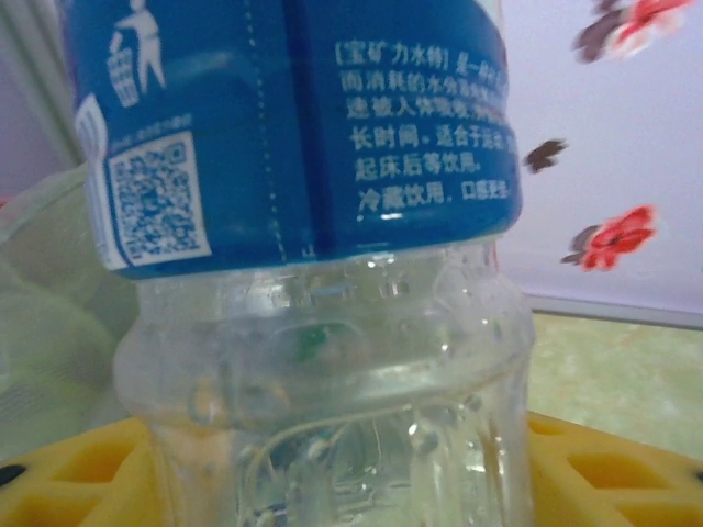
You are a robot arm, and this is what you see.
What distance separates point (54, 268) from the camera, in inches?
Its depth is about 10 in.
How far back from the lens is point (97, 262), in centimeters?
Somewhere near 30 cm.
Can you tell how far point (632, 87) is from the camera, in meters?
It's 0.37 m away.
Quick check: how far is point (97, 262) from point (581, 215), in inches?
Best guess: 19 in.
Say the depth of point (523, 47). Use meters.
I'd estimate 0.35 m.
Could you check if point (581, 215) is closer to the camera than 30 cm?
no
